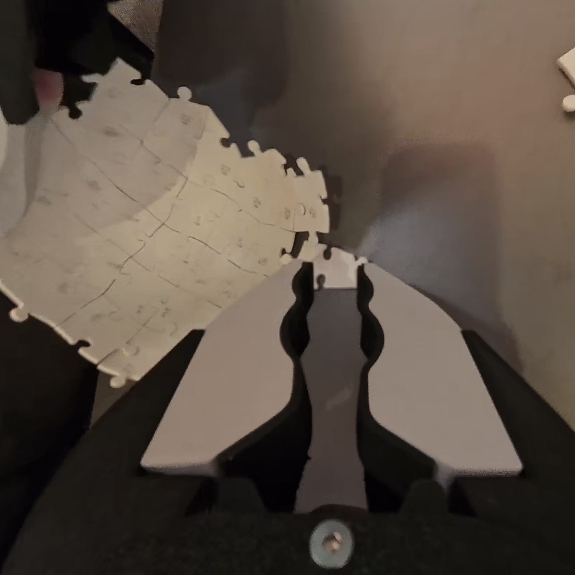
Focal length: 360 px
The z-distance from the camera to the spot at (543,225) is 5 in.
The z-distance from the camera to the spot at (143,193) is 7 in.
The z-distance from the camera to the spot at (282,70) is 8 in.
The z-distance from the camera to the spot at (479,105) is 5 in.
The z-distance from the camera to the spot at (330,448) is 6 in.
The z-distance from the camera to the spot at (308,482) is 7 in.
